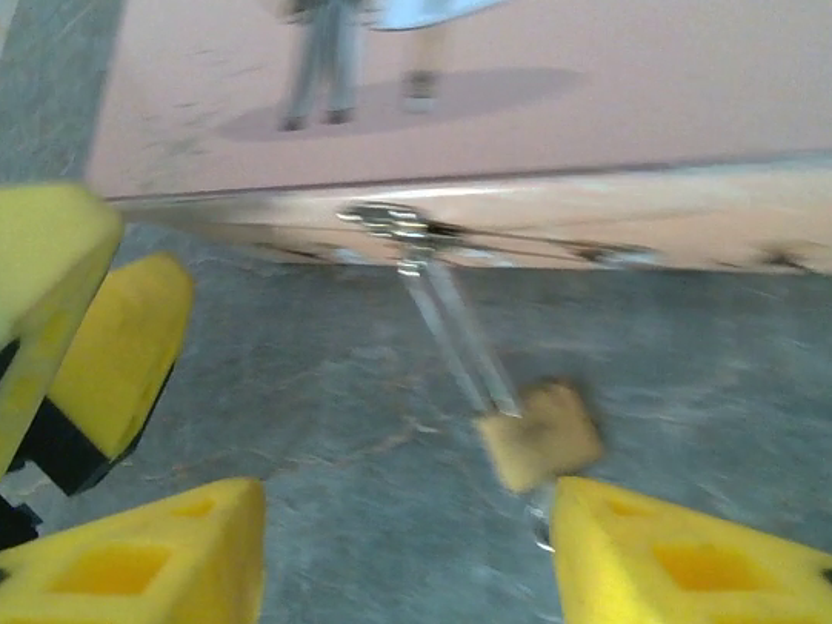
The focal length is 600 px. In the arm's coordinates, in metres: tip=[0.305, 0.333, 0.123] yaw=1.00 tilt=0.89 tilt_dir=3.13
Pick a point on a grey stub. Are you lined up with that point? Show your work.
Grey stub: pixel (537, 520)
Going straight down, the gripper lands at: (600, 476)
Gap right in the picture ≈ -0.021 m
Gap up in the picture ≈ -0.014 m
Picture right, in the arm's axes = (cos(yaw), sin(yaw)) = (cos(1.00), sin(1.00)) = (0.540, 0.841)
Picture up, in the arm's axes = (-sin(yaw), cos(yaw)) = (-0.841, 0.540)
Move = gap right × picture right + gap up × picture up = -0.021 × (0.540, 0.841) + (-0.014) × (-0.841, 0.540) = (0.000, -0.025) m
New position = tip + move = (0.305, 0.333) + (0.000, -0.025) = (0.305, 0.308) m
Distance to move = √(0.000² + (-0.025)²) = 0.025 m
Lined up (within 0.02 m)? 0.025 ≥ 0.02, so no
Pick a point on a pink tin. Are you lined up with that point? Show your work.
Pink tin: pixel (602, 71)
Going straight down, the gripper lands at: (600, 476)
Gap right in the picture ≈ 0.031 m
Gap up in the picture ≈ 0.078 m
Picture right, in the arm's axes = (cos(yaw), sin(yaw)) = (cos(1.00), sin(1.00)) = (0.540, 0.841)
Picture up, in the arm's axes = (-sin(yaw), cos(yaw)) = (-0.841, 0.540)
Move = gap right × picture right + gap up × picture up = 0.031 × (0.540, 0.841) + 0.078 × (-0.841, 0.540) = (-0.049, 0.068) m
New position = tip + move = (0.305, 0.333) + (-0.049, 0.068) = (0.256, 0.401) m
Distance to move = √((-0.049)² + 0.068²) = 0.084 m
Lined up (within 0.02 m)? 0.084 ≥ 0.02, so no
